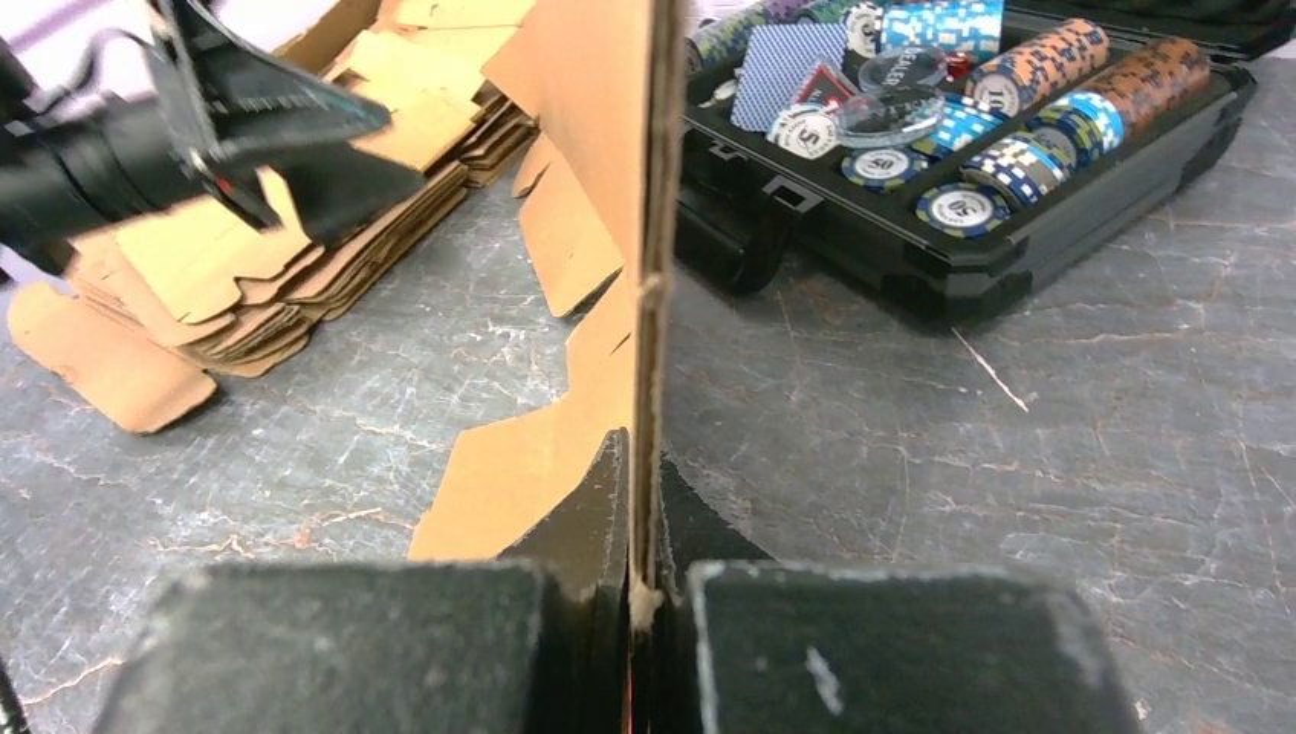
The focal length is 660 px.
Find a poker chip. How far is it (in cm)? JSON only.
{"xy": [965, 210], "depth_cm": 31.1}
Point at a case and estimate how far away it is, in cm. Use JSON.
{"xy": [767, 202], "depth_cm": 35.5}
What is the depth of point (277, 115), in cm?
31.5
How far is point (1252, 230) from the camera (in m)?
0.327
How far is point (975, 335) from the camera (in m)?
0.326
